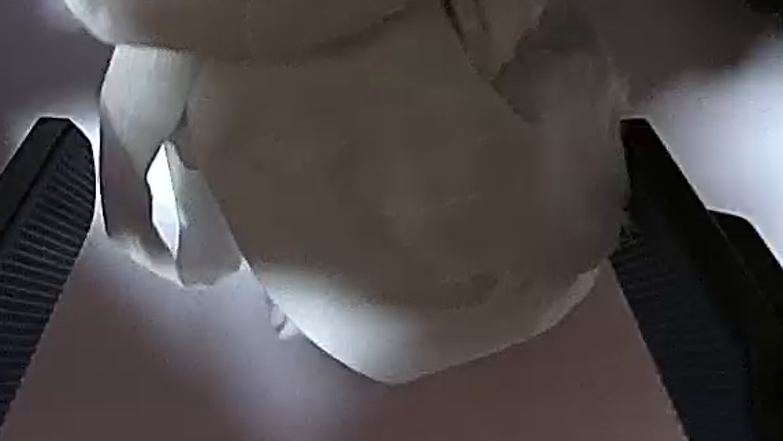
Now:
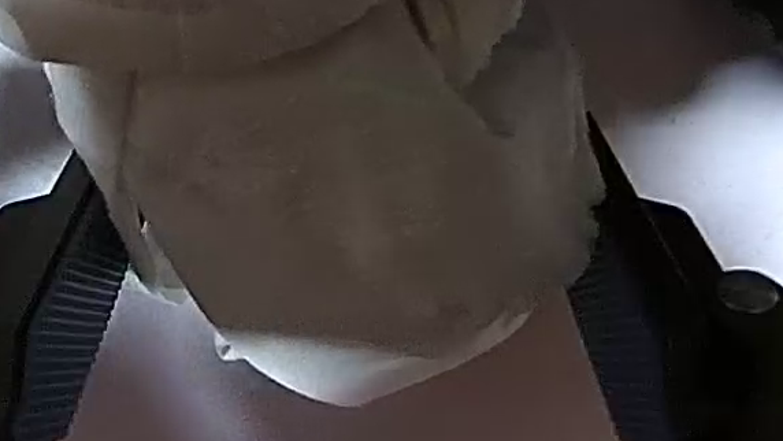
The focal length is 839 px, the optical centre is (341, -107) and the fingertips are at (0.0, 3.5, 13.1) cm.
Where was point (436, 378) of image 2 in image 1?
[487, 358]
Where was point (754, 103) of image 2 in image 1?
[776, 93]
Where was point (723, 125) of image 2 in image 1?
[747, 113]
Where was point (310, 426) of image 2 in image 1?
[364, 403]
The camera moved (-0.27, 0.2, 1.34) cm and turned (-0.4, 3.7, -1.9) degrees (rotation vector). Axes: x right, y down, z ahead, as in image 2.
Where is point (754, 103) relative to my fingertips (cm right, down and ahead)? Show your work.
Same point in image 1: (776, 93)
Lens distortion: too large to triangulate
Depth by eye ≈ 15.1 cm
Right of the camera ≈ 8.4 cm
Down from the camera ≈ 4.2 cm
From the fingertips = (right, down, depth) - fingertips = (8.4, 4.2, 15.1) - (0.0, 3.5, 13.1) = (8.4, 0.7, 2.0) cm
Between the fingers? no
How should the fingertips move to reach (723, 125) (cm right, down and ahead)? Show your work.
Same point in image 1: (747, 113)
Lens distortion: too large to triangulate
Depth by eye ≈ 15.0 cm
Right of the camera ≈ 7.6 cm
Down from the camera ≈ 4.6 cm
From the fingertips = (right, down, depth) - fingertips = (7.6, 4.6, 15.0) - (0.0, 3.5, 13.1) = (7.6, 1.1, 1.9) cm
Between the fingers? no
